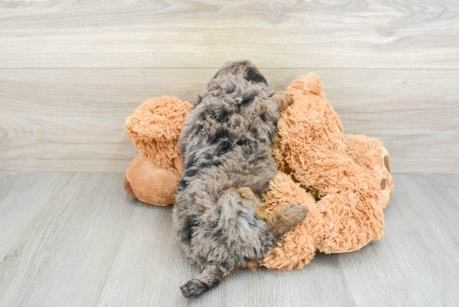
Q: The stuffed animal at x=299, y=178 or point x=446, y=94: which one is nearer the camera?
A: The stuffed animal at x=299, y=178
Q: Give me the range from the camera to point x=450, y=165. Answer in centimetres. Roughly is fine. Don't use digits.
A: Sixty-four centimetres
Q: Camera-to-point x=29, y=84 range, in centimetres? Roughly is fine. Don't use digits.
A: Sixty-one centimetres
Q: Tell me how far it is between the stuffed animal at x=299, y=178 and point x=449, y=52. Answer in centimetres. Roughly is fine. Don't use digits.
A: Thirty centimetres
